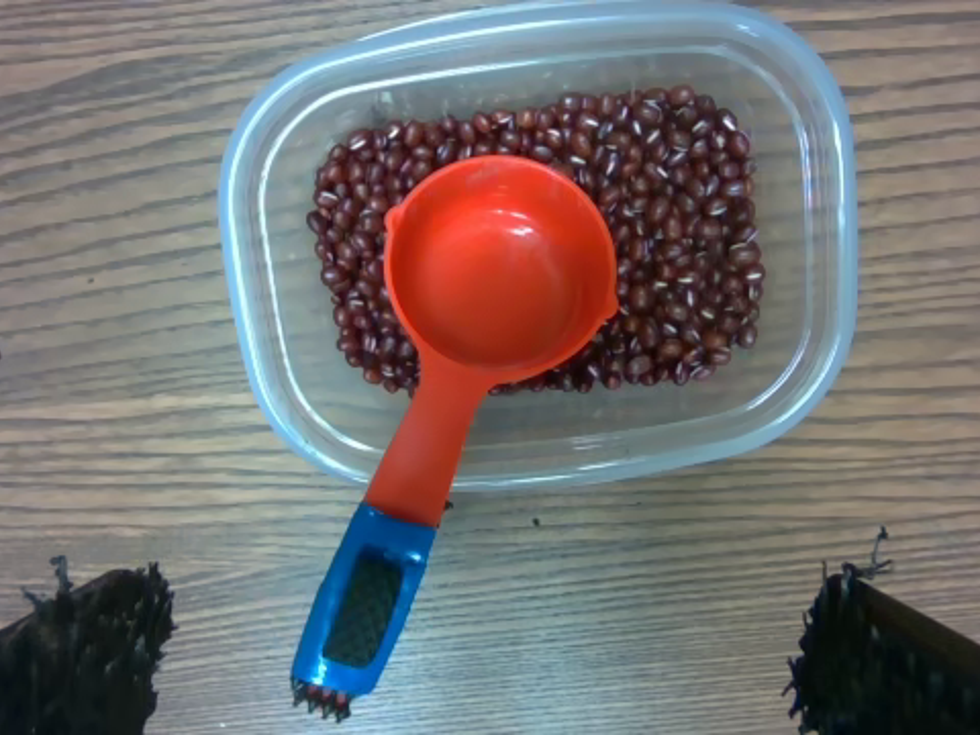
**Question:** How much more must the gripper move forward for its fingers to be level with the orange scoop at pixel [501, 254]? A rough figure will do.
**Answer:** Roughly 4 in ahead of the tips.

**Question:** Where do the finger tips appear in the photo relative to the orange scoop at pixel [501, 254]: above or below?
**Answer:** In the photo, the finger tips are below the orange scoop at pixel [501, 254].

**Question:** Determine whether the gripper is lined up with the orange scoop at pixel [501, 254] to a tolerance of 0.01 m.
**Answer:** no

